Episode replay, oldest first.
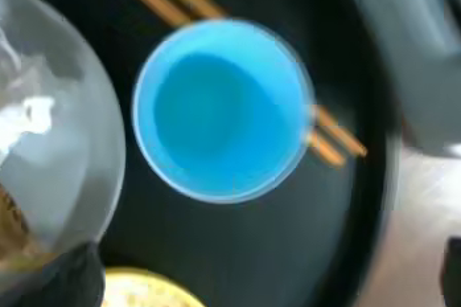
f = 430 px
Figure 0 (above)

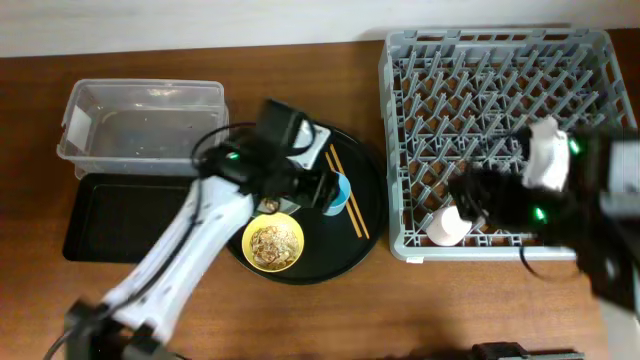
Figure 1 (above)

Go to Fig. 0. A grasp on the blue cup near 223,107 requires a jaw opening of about 9 cm.
